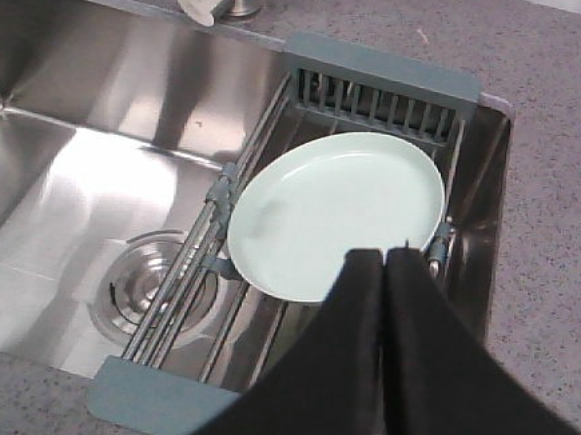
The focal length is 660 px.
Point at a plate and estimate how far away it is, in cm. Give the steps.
Position in the image: (341, 192)
Edge pixels: (234, 262), (431, 160)
Size in the image = √((431 − 234)² + (262 − 160)²) = 222 px
True size ≈ 18.0 cm
Distance = focal length × true size / size in the image = 660 × 18.0 / 222 = 53.5 cm
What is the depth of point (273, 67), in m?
0.655
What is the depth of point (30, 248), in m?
0.683
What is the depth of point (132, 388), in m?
0.395
